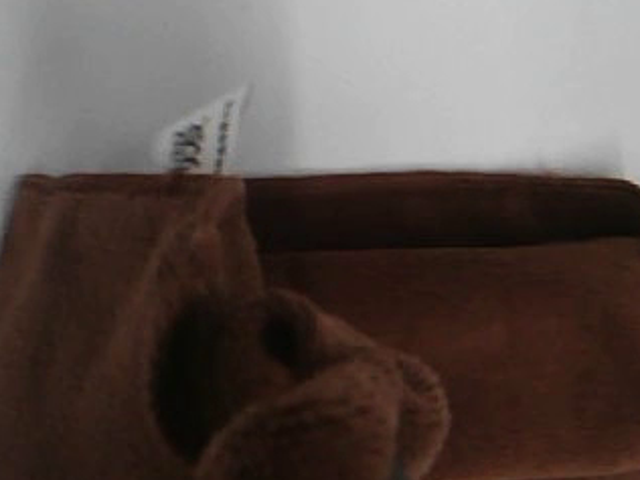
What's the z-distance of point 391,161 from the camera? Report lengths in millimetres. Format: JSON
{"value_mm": 284}
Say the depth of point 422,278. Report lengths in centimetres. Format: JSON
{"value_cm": 24.4}
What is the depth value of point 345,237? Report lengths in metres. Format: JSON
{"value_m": 0.253}
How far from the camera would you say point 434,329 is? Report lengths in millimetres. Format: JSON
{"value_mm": 237}
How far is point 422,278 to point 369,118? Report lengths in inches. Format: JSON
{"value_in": 2.3}
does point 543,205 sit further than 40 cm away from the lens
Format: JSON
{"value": false}
